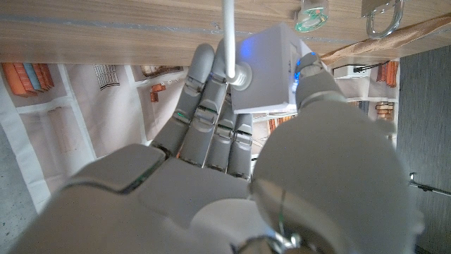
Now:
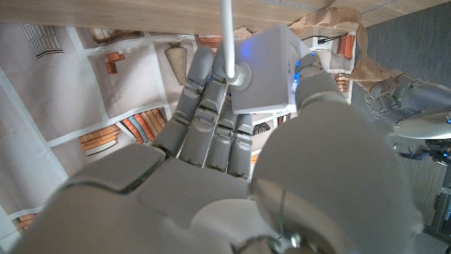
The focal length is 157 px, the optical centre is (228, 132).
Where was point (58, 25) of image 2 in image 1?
[119, 64]
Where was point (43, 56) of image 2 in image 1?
[105, 88]
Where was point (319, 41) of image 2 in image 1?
[355, 70]
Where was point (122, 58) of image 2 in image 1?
[163, 89]
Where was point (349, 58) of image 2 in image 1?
[393, 85]
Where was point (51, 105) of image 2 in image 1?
[104, 127]
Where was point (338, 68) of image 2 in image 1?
[379, 96]
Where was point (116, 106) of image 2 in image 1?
[154, 130]
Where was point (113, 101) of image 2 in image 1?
[152, 125]
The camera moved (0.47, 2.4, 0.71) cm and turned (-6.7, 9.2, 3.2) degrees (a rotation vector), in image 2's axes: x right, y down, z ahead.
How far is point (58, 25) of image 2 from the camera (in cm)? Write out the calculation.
In image 1: (119, 64)
Lens distortion: small, but non-square pixels can throw off triangulation
Depth by eye ≈ 41.4 cm
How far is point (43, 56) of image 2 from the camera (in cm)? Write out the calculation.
In image 1: (105, 88)
Lens distortion: small, but non-square pixels can throw off triangulation
Depth by eye ≈ 42.4 cm
